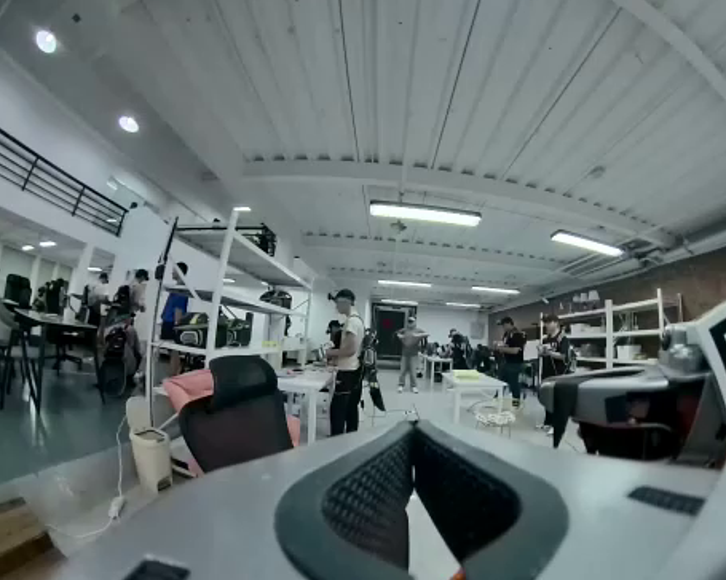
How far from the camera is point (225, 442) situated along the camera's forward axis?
0.697 metres

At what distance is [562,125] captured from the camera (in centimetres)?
128.6

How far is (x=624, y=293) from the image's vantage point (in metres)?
2.679

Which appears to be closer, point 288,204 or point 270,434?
point 270,434

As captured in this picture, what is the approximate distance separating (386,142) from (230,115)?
139.4cm

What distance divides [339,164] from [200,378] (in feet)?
7.004

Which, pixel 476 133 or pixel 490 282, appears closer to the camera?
pixel 476 133

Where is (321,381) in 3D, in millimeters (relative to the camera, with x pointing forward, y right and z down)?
(2243, -416, 876)

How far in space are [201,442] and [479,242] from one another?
4093 mm

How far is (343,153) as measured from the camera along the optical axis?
7.228 ft

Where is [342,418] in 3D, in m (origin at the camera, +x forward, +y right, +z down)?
(2.147, -0.229, 1.222)

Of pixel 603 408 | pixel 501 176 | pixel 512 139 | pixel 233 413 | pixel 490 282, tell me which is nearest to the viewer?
pixel 603 408

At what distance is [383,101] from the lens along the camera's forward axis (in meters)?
1.561

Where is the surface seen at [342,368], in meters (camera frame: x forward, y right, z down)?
(2.237, -0.210, 0.747)

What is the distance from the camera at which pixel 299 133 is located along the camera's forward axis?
198.4 centimetres

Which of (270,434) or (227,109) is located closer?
(270,434)

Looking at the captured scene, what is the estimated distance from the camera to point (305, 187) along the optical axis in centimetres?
284.0

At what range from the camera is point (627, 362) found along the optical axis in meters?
2.192

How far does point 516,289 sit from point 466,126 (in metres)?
4.007

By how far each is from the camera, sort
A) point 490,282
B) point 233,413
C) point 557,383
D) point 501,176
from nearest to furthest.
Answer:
point 557,383 → point 233,413 → point 501,176 → point 490,282

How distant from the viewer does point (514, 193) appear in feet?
6.790

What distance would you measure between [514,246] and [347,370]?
335.1 centimetres

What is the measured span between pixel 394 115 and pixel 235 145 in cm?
158.4
